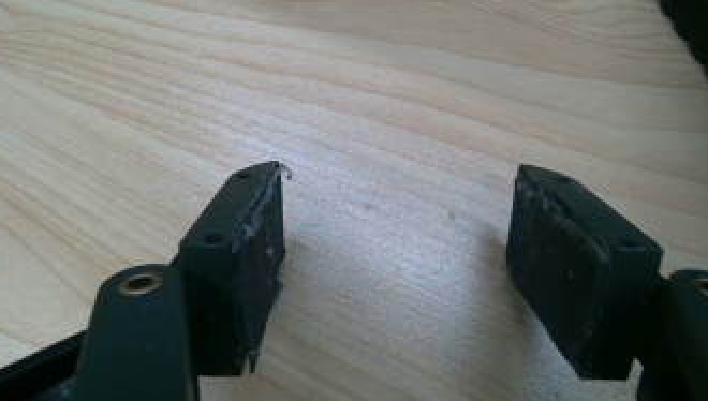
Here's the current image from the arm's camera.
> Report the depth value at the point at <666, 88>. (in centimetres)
13.2 cm.
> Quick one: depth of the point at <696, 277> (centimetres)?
6.5 cm.
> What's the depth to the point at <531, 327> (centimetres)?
10.1 cm.
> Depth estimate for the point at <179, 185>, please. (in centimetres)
11.8 cm.
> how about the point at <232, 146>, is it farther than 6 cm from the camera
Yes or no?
Yes.
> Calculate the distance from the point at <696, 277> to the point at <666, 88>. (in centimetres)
9.0 cm.
